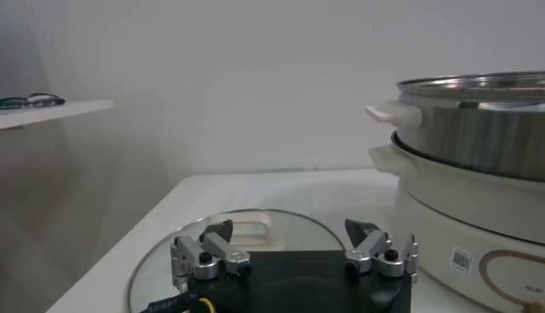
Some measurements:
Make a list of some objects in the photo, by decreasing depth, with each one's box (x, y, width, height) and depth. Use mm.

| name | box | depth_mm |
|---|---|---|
| black eyeglasses | [0, 93, 66, 17] | 521 |
| glass pot lid | [398, 71, 147, 32] | 406 |
| white wall shelf | [0, 100, 113, 29] | 388 |
| glass pot lid | [127, 209, 217, 104] | 356 |
| white electric cooker | [367, 71, 178, 242] | 251 |
| stainless steel steamer pot | [366, 71, 179, 111] | 227 |

